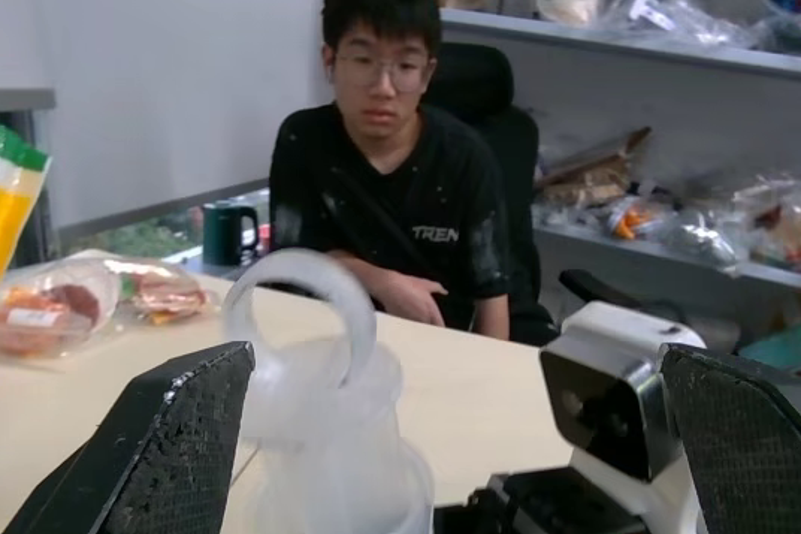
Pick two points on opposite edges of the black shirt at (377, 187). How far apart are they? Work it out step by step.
Real size ≈ 42.8 cm
Edges: (277, 143), (506, 245)
Size in the image = √((506 − 277)² + (245 − 143)²) = 251 px
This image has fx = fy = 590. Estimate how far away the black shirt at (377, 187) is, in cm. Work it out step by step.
Distance from the camera = focal length × real size / size in the image = 590 × 42.8 / 251 = 100.6 cm
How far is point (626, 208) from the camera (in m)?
1.467
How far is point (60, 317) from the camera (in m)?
0.502
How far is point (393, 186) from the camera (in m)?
0.974
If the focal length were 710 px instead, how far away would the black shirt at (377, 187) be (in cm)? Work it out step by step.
Distance from the camera = focal length × real size / size in the image = 710 × 42.8 / 251 = 121.1 cm
